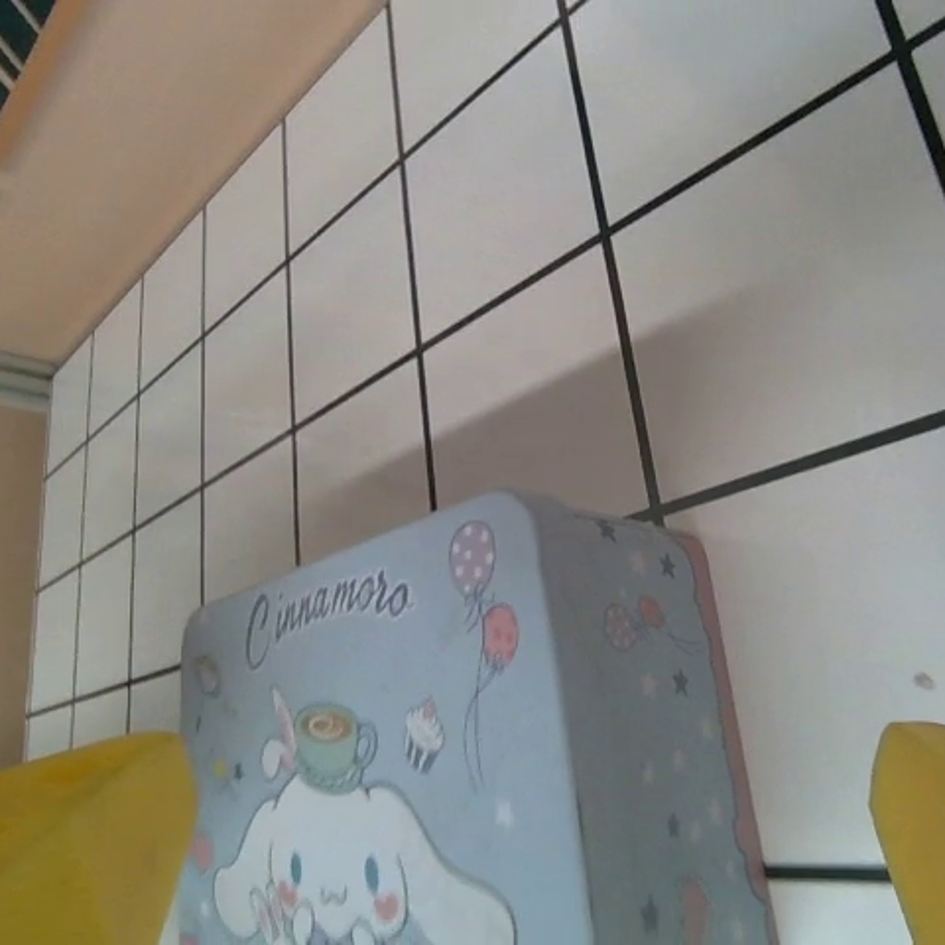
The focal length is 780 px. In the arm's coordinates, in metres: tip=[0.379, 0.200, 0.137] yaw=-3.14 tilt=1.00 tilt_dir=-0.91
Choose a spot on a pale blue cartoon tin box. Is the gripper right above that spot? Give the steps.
Pale blue cartoon tin box: pixel (463, 729)
Where the gripper would land: (904, 724)
Error right in the picture ≈ -0.068 m
Error up in the picture ≈ 0.001 m
Picture right, in the arm's axes = (cos(yaw), sin(yaw)) = (cos(-3.14), sin(-3.14)) = (-1.000, -0.002)
Picture up, in the arm's axes = (-sin(yaw), cos(yaw)) = (0.002, -1.000)
Move = error right × picture right + error up × picture up = -0.068 × (-1.000, -0.002) + 0.001 × (0.002, -1.000) = (0.068, -0.001) m
Goal = tip + move = (0.379, 0.200) + (0.068, -0.001) = (0.447, 0.199) m
Distance to move = √(0.068² + (-0.001)²) = 0.068 m
Lined up (within 0.02 m)? 0.068 ≥ 0.02, so no
